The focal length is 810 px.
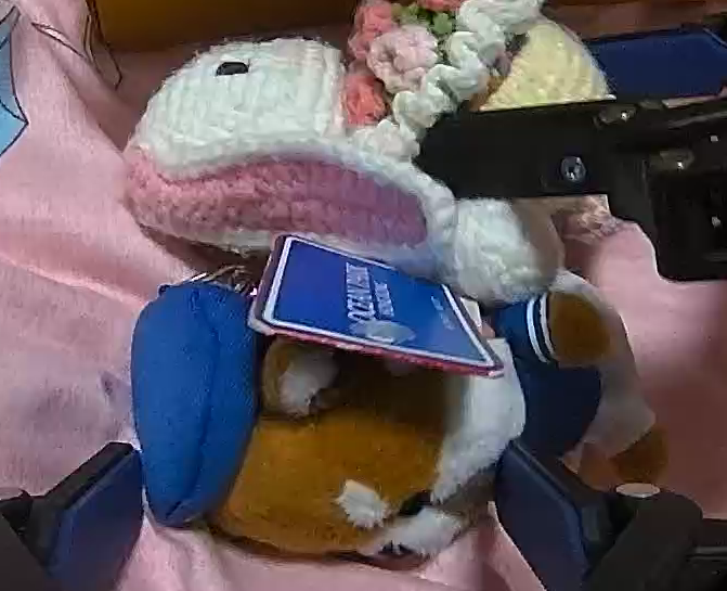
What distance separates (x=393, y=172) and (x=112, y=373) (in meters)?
0.076

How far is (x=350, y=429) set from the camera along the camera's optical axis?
0.155 meters

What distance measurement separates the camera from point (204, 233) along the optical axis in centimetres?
18.3

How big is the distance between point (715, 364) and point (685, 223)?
0.140 m

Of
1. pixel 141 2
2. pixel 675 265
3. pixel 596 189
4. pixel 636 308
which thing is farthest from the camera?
pixel 636 308

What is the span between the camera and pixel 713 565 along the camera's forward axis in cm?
8.9

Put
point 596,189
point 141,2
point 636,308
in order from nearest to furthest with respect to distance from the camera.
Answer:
1. point 596,189
2. point 141,2
3. point 636,308

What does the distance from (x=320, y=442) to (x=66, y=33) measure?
0.140m

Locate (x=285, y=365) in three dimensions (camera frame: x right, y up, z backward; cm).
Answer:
(-1.5, -1.3, -15.2)

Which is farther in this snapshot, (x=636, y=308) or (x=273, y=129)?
(x=636, y=308)

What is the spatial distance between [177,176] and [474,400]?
0.267ft

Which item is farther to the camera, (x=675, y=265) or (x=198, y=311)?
(x=198, y=311)

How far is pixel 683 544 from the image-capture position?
89mm

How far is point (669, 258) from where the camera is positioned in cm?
12.5

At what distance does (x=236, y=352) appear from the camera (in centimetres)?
15.2

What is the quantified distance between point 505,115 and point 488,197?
0.059 ft

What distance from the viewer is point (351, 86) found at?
0.176m

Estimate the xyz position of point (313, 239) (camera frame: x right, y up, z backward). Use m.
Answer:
(-0.011, 0.012, -0.172)

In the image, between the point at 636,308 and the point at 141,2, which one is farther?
the point at 636,308

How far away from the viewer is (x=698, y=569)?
3.52 inches

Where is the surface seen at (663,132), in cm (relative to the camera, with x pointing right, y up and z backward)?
(5.3, 2.8, -13.3)

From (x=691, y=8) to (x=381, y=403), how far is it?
21.9 centimetres

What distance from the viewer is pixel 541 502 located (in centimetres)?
11.9
